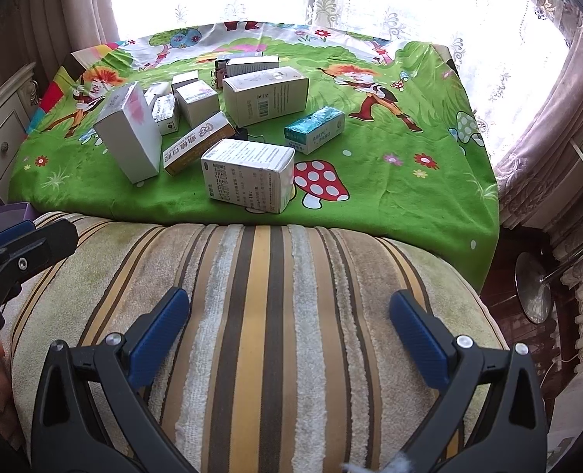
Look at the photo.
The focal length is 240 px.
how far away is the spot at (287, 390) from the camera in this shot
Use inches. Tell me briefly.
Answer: Depth: 3.1 in.
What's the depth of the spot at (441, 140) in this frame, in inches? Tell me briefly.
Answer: 10.8 in or so.
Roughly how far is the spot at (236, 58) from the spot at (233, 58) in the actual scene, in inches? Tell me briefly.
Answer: It comes to 0.3 in.
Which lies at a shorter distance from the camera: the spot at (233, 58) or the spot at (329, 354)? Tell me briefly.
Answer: I'd say the spot at (329, 354).
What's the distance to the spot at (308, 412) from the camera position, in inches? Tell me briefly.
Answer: It's 2.8 in away.
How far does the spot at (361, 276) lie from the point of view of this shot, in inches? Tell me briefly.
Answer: Depth: 4.8 in.
